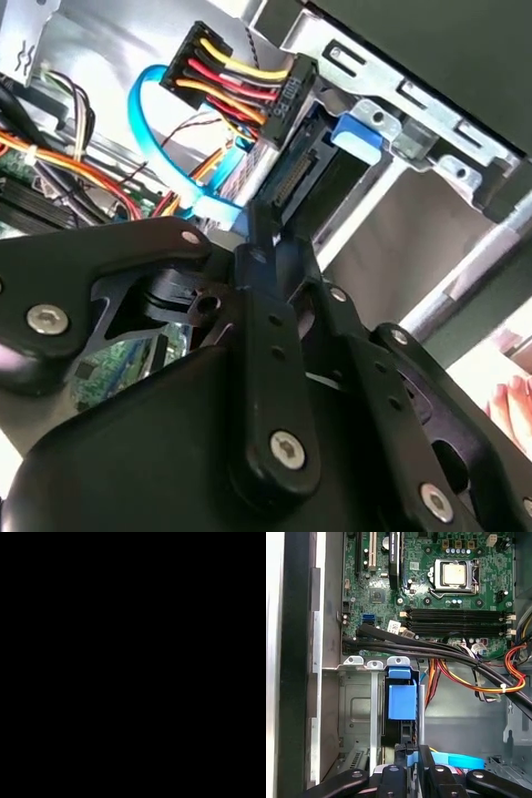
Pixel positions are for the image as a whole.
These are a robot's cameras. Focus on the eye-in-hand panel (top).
Operator: For the point at x=459, y=63 and the point at x=512, y=175, whose distance to the camera is larger?
Robot: The point at x=512, y=175
Operator: how far away is the point at x=483, y=210 from the camera in this shot
A rough figure will do.
Robot: ~149 mm
Operator: Checking: how far is the point at x=414, y=234 from my camera right now? A rough figure will do.
Robot: ~231 mm
Operator: is the point at x=235, y=453 closer than 92 mm to the camera
Write 1 for yes and 0 for no.
Robot: 1
Operator: Depth ordering question: the point at x=395, y=115 in front of the point at x=394, y=456 relative to the camera? Write 1 for yes and 0 for no.
Robot: 0
Operator: What is the direct line distance between the point at x=512, y=175 and the point at x=394, y=456? A rough figure will do.
Robot: ~108 mm
